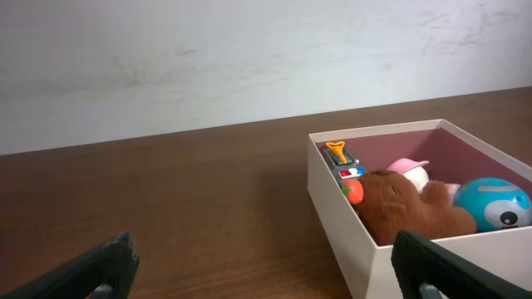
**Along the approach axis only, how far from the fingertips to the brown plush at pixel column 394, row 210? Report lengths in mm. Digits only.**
128

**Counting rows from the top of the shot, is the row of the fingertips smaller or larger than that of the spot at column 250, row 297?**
smaller

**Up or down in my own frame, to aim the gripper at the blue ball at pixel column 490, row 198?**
down

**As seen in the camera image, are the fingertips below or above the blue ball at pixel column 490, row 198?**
below

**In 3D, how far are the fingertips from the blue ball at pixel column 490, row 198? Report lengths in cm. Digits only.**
26.0

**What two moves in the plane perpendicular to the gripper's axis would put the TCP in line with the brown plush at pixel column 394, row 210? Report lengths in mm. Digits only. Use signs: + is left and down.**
[-118, 87]

